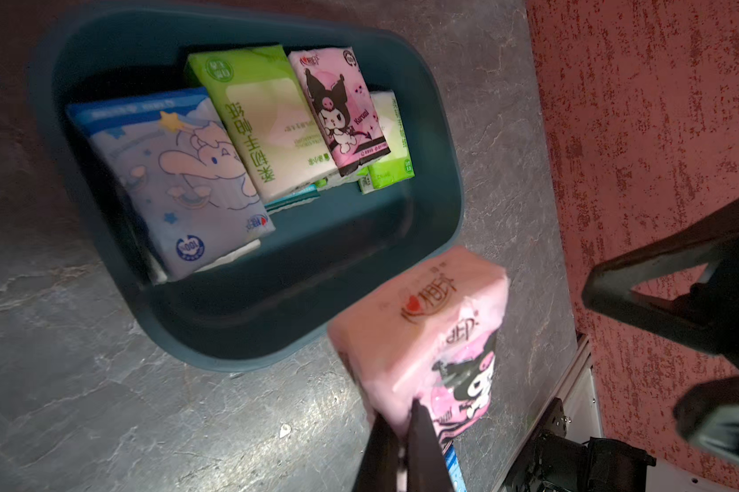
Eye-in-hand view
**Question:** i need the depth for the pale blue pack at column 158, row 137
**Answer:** 0.130 m

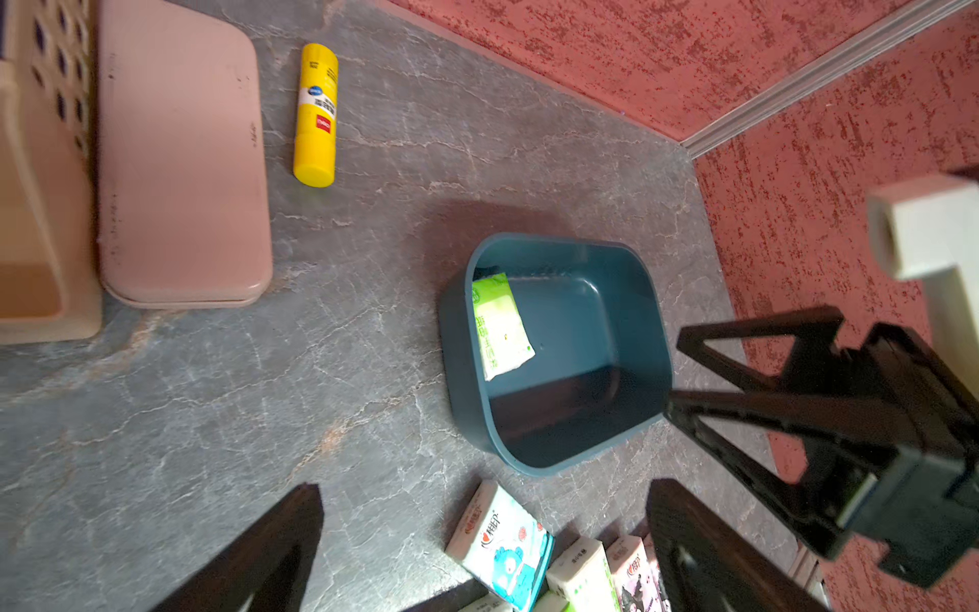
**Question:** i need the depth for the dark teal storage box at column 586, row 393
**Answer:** 0.363 m

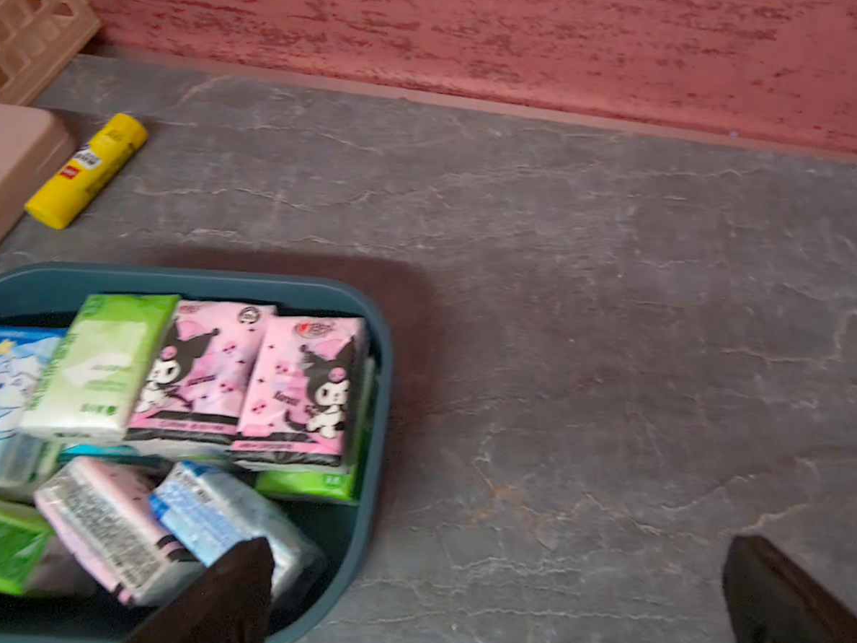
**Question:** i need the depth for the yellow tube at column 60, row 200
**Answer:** 0.352 m

